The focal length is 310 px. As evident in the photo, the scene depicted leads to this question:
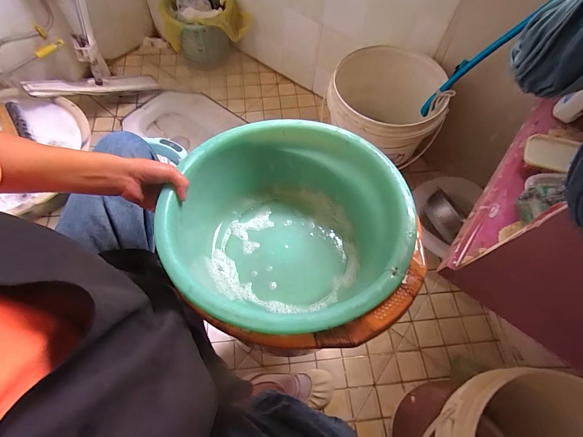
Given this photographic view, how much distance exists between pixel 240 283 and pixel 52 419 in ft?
1.091

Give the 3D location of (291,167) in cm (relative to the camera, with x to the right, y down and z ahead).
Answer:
(0.0, -9.8, 58.8)

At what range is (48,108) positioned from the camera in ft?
3.378

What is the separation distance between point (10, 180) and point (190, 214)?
0.226 meters

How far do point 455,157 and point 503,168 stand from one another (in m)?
0.773

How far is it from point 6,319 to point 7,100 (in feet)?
4.014

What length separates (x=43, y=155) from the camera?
37.4 centimetres

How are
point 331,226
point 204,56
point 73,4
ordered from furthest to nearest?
point 204,56
point 73,4
point 331,226

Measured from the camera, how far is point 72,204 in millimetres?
489

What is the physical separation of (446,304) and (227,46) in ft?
4.014

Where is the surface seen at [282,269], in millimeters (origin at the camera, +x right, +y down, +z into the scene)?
(-16, 88, 533)

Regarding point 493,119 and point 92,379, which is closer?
point 92,379

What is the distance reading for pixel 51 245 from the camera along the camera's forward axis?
0.874 ft

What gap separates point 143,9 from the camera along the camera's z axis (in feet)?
4.305

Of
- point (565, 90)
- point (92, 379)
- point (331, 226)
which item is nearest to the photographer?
point (92, 379)

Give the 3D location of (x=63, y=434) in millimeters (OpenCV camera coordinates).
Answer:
(-139, 132, 181)

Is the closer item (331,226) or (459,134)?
(331,226)

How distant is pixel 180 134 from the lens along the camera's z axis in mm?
1291

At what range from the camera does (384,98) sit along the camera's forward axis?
1.086 meters

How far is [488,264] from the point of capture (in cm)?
51.8

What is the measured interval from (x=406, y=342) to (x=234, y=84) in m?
1.153

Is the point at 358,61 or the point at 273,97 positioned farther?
the point at 273,97

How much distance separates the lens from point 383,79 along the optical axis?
3.320 ft
